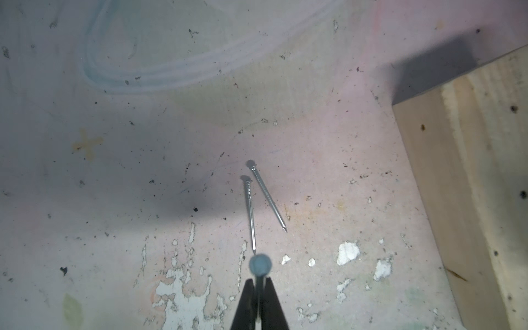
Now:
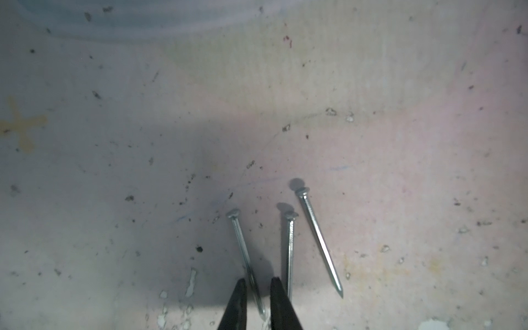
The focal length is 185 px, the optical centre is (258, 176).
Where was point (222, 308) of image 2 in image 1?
[212, 248]
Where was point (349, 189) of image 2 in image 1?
[281, 163]
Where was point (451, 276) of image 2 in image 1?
[352, 212]
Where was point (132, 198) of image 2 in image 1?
[153, 181]
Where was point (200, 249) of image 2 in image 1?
[196, 209]
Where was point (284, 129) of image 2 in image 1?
[239, 132]
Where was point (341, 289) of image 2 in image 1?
[285, 227]
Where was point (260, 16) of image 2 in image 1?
[220, 74]
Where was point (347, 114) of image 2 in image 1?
[273, 121]
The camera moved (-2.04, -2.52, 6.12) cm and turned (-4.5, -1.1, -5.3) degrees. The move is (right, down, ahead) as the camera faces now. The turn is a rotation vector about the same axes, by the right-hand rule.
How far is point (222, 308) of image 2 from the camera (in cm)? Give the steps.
In image 1: (212, 248)
Lens distortion: small, but non-square pixels can throw off triangulation
Depth by eye ≈ 9.8 cm
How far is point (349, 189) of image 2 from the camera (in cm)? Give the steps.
In image 1: (281, 163)
Lens distortion: small
Corrected for the turn = (281, 163) rotated by (4.5, 1.1, 5.3) degrees = (287, 151)
Shift in x = 287 - 349 = -62 px
Pixels from centre = 287 - 258 = 29 px
Depth = (focal length · move right - pixels from centre · move ahead) / shift = (185 · (-2.04) - 29 · 6.12) / (-62) = (-377.4 - 177.48) / (-62) = -554.88 / (-62) = 8.9 cm
